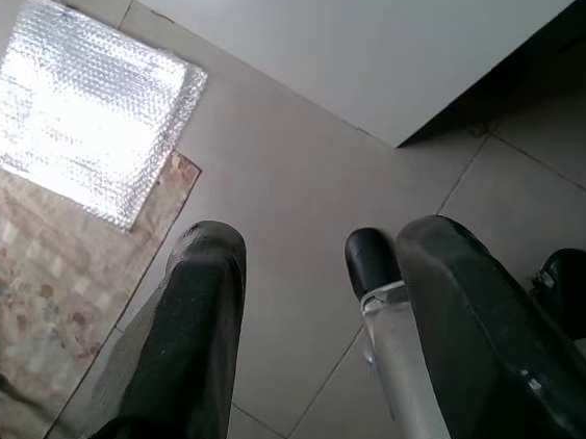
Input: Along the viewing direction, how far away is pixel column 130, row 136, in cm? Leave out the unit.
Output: 69.2
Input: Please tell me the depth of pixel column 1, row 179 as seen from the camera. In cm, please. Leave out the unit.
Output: 73.4
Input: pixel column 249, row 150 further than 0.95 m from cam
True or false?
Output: False.
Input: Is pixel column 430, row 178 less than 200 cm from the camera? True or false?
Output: True.
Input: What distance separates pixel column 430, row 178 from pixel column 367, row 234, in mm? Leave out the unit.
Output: 128
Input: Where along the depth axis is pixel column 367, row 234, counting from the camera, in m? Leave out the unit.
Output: 0.646
